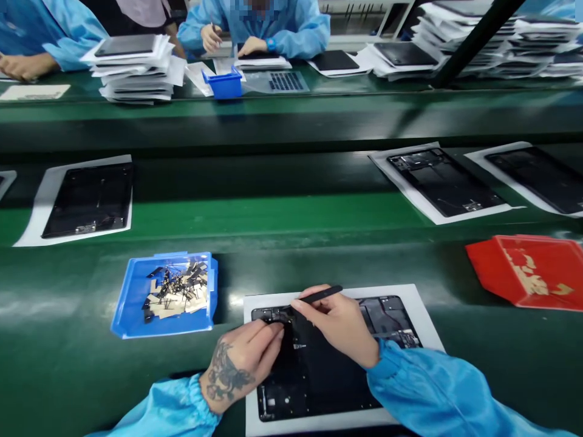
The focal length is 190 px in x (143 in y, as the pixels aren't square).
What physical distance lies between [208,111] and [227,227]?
61.2 centimetres

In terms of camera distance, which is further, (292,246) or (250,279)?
(292,246)

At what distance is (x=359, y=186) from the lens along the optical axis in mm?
515

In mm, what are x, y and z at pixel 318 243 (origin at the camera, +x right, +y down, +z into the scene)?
(50, 62, 378)

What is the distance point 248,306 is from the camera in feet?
1.003

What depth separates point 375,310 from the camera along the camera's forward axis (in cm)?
32.5

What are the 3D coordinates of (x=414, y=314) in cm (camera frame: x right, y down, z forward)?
(18.9, 19.8, 32.4)

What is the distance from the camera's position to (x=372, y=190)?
50.5 centimetres

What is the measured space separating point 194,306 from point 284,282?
151 millimetres

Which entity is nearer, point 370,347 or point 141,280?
point 370,347

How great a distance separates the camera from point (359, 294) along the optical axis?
0.332 metres

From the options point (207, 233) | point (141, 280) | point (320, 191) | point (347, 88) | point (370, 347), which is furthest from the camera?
point (347, 88)

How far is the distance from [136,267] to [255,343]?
0.739 feet

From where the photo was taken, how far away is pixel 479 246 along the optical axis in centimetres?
38.0

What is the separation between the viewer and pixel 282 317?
301mm

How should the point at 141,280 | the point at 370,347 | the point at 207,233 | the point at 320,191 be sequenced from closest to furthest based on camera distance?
the point at 370,347 → the point at 141,280 → the point at 207,233 → the point at 320,191

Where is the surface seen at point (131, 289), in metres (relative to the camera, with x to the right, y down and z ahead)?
(-0.236, 0.139, 0.260)

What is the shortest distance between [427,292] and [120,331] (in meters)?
0.469

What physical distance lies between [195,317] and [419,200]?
20.97 inches

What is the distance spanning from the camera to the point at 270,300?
308mm

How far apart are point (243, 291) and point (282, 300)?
0.228 ft

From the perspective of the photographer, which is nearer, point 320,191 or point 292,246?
point 292,246

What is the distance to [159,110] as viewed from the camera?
0.611 metres
